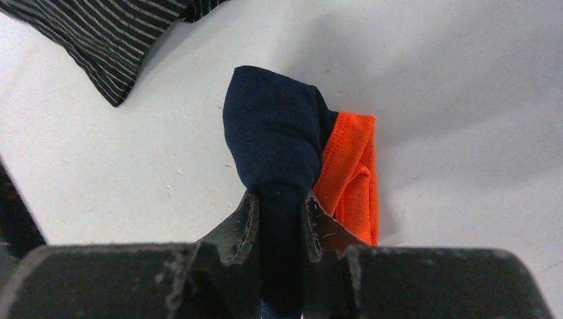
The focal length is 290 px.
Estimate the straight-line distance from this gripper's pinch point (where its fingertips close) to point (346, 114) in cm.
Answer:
5.4

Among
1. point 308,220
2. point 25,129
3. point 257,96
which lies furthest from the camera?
point 25,129

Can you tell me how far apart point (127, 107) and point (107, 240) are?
0.097 m

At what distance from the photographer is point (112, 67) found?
0.167m

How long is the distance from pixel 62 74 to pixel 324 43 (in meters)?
0.172

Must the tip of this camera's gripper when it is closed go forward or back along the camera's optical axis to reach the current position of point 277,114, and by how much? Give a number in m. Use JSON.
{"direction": "back", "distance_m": 0.027}

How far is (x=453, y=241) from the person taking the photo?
0.526 feet

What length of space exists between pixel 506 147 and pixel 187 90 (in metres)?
0.180

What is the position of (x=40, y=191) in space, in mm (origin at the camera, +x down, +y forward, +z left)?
(22, 206, 177)

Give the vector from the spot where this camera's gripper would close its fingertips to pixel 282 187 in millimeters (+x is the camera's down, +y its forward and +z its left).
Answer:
(-7, -35, 0)

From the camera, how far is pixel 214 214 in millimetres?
184

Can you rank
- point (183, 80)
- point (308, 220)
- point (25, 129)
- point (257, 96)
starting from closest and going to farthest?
point (308, 220), point (257, 96), point (183, 80), point (25, 129)

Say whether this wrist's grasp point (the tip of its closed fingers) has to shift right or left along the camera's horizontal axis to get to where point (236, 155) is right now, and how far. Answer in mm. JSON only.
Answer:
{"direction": "left", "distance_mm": 21}

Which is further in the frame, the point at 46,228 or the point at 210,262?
the point at 46,228

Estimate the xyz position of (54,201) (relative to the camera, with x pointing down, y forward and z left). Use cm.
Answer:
(2.9, 20.5, 16.7)

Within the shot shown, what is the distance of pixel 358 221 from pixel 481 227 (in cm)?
6.9

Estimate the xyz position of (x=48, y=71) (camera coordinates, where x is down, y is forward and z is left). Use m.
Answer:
(-0.060, 0.188, 0.157)

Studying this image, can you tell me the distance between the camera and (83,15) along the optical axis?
0.152 metres

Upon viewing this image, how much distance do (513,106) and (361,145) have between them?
79 mm

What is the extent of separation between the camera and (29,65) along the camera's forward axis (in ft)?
0.623

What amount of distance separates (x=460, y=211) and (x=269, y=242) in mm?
129

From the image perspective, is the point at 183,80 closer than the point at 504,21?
No

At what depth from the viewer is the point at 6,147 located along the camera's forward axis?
205mm

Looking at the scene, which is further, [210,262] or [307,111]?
[307,111]

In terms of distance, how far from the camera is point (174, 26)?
0.168 m

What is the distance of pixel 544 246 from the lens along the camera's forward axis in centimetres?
15.2

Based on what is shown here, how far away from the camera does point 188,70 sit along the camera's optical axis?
0.171 m
